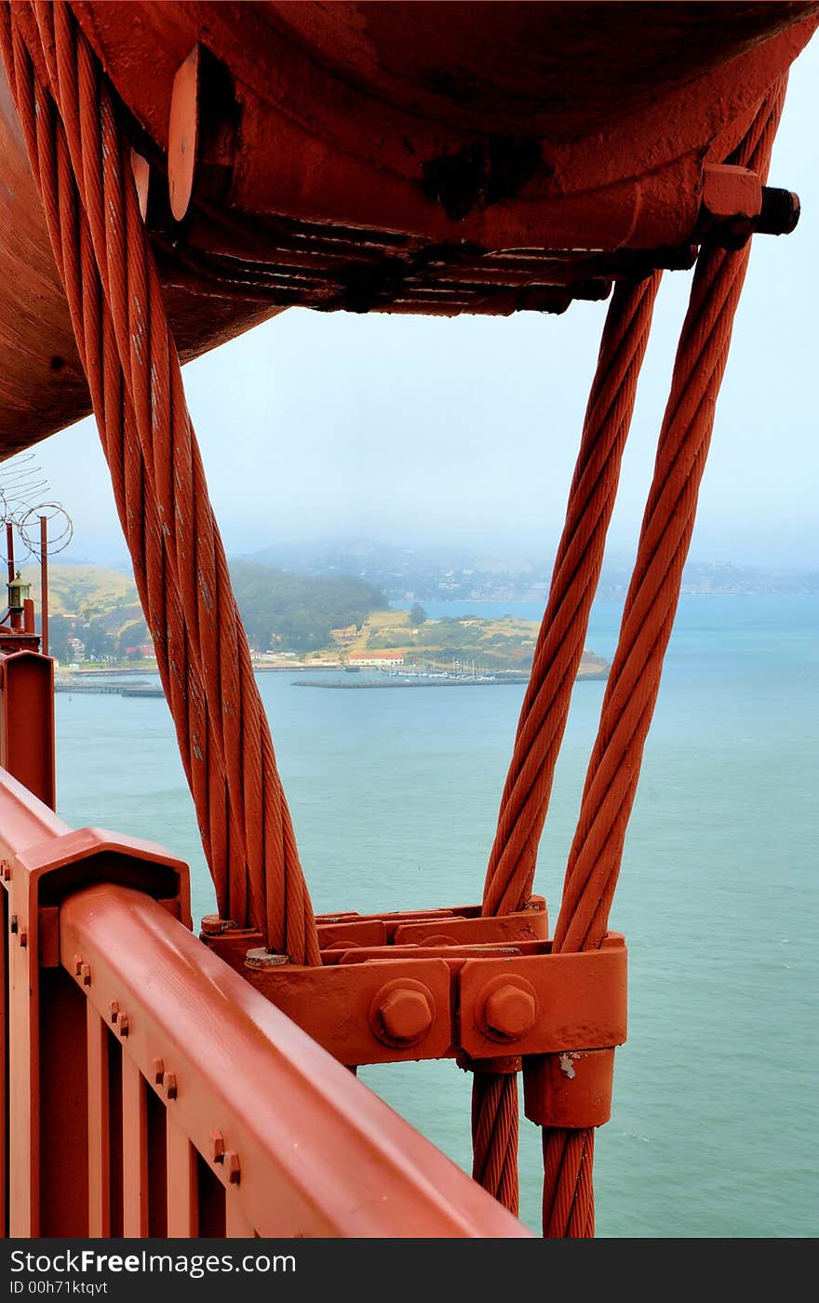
1. Which of the orange steel beam at x=251, y=1094 and the railing post at x=100, y=1126 is at the front, depth-wise?
the orange steel beam
